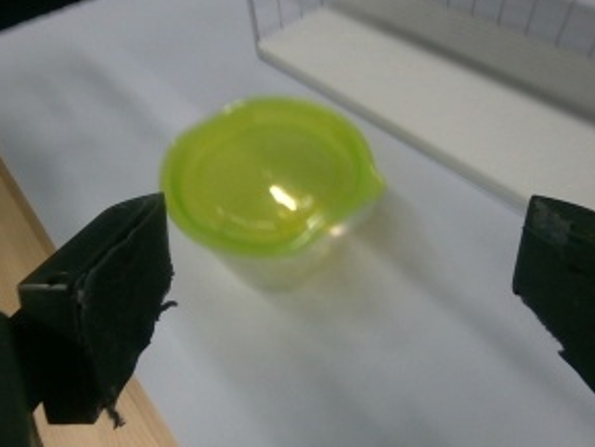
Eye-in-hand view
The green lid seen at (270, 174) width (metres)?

0.101 meters

